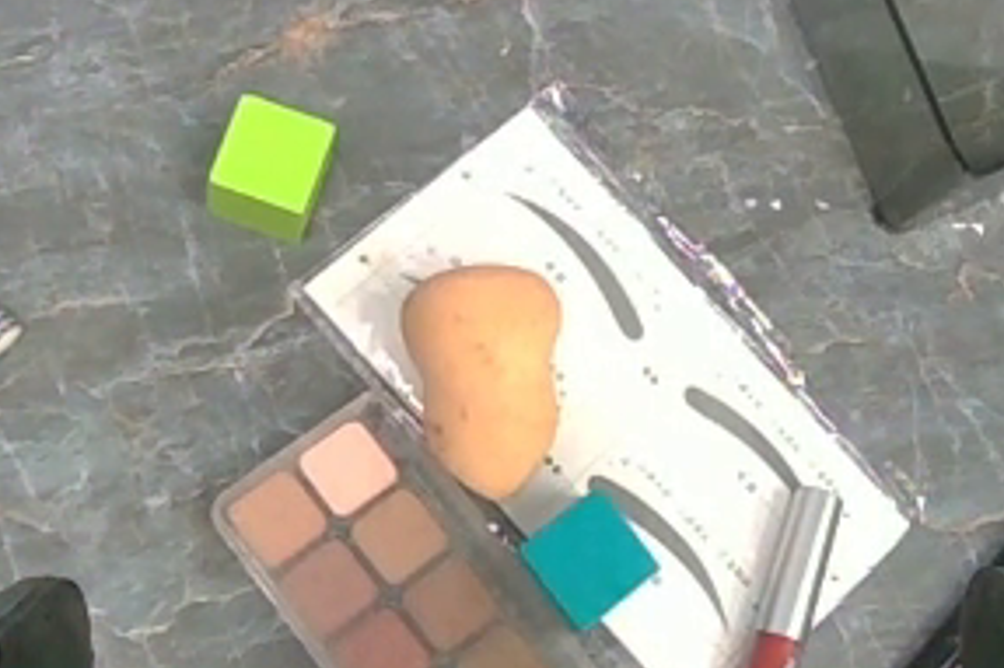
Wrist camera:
[request] Would the NumPy slice img[:, :img.shape[1] // 2] include the white eyebrow card at pixel (x=673, y=327)?
(A) no
(B) yes
[reply] (A)
[request] If we want the peach sponge at pixel (x=484, y=361) and the green cube at pixel (x=267, y=162) less likely to touch, which way should the green cube at pixel (x=267, y=162) be nudged sideways in the picture, left or right?
(A) right
(B) left
[reply] (B)
[request] If only the right half of the picture were kept, would the green cube at pixel (x=267, y=162) be cropped out?
(A) yes
(B) no
[reply] (A)
[request] If the white eyebrow card at pixel (x=673, y=327) were moved halfway toward the peach sponge at pixel (x=484, y=361), would it then be right of the peach sponge at pixel (x=484, y=361) in the camera's view?
(A) no
(B) yes
[reply] (B)
